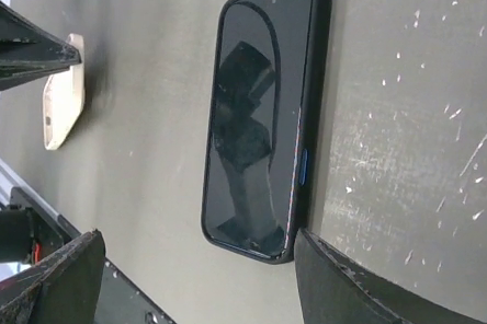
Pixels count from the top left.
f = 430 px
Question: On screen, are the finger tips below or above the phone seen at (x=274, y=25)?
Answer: below

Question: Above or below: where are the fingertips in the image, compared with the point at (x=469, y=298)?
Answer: above

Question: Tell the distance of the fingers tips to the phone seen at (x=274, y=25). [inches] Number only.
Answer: 5.4

